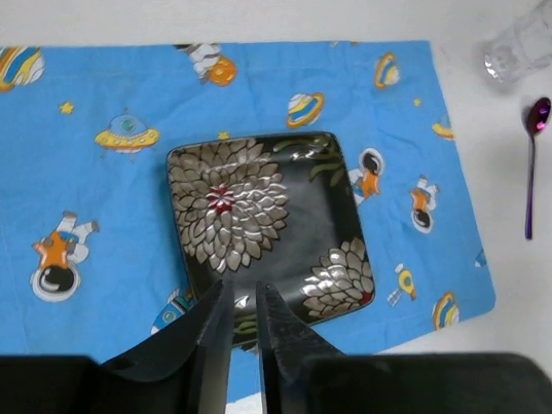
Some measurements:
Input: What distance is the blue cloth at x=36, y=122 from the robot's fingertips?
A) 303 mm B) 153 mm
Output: A)
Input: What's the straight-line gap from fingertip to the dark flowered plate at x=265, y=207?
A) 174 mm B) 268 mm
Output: B)
